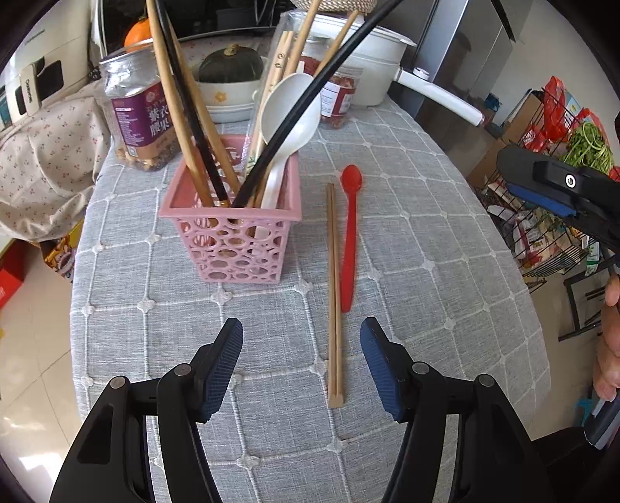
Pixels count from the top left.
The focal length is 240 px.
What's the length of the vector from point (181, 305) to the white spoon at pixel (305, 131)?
about 17.0 cm
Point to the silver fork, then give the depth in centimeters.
not found
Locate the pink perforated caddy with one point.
(232, 247)
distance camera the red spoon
about 24.3 cm
